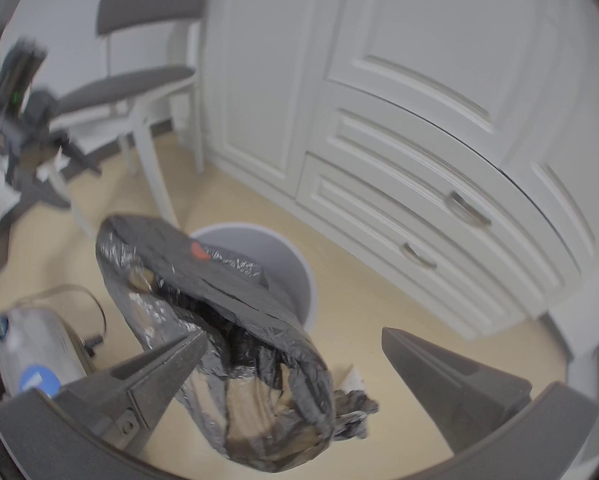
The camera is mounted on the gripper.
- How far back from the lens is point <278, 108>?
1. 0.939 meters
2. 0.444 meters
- 2
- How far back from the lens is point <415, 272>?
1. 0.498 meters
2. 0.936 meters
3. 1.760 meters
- 1
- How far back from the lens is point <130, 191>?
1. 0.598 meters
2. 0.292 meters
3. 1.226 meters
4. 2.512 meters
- 1
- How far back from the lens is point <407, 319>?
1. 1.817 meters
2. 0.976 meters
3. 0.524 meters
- 3
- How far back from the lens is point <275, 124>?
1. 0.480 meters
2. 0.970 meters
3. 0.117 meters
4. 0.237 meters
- 1
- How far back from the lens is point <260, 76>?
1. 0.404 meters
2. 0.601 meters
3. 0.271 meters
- 1
